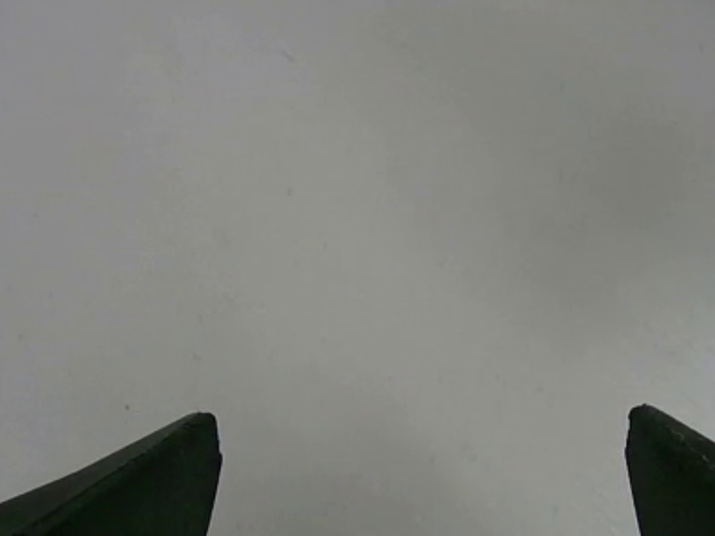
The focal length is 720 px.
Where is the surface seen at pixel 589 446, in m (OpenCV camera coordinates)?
(0.107, 0.083, 0.317)

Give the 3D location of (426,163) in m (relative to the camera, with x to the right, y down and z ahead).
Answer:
(0.037, -0.054, 0.377)

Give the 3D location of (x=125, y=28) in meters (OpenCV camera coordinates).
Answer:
(-0.138, -0.143, 0.464)

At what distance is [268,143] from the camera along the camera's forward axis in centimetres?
41.2

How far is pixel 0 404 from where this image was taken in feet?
1.416

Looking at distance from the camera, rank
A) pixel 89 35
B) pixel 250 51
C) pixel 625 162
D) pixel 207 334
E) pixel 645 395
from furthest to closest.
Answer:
pixel 89 35 > pixel 250 51 > pixel 207 334 > pixel 625 162 > pixel 645 395

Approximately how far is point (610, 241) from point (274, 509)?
214 millimetres

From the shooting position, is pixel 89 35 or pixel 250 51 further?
pixel 89 35

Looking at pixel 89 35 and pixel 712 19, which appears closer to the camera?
pixel 712 19

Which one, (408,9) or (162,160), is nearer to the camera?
(408,9)

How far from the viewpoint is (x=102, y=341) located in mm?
418

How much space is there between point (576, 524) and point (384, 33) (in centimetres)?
27.5

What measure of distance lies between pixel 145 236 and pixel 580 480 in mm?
272

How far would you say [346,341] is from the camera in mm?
369

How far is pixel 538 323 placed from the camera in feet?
1.109

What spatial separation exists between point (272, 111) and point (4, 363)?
0.700 ft

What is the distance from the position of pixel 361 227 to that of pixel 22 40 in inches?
10.45

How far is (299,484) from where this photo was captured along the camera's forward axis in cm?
36.0

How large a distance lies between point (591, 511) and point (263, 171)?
0.812ft

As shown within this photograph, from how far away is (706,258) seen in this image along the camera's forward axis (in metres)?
0.319

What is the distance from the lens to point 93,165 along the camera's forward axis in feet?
1.472

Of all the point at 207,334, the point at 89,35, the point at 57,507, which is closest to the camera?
the point at 57,507

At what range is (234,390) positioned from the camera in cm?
38.4
